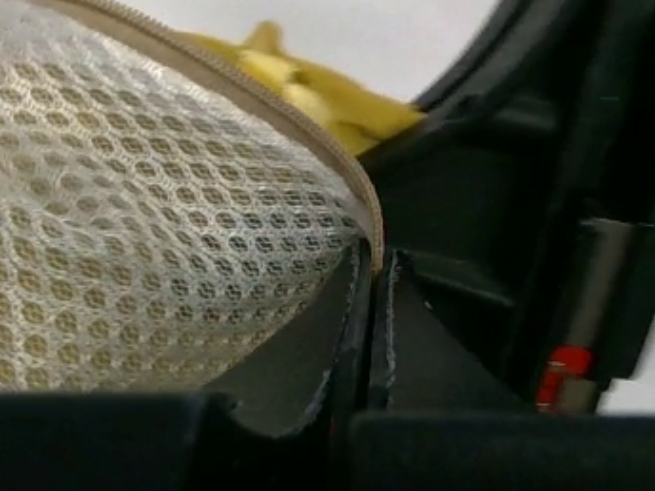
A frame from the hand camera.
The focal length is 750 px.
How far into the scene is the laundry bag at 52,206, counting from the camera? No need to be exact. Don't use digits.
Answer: One hundred thirty-five millimetres
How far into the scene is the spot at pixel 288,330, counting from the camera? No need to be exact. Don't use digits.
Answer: One hundred three millimetres
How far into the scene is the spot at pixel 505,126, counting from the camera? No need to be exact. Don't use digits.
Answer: One hundred forty-nine millimetres
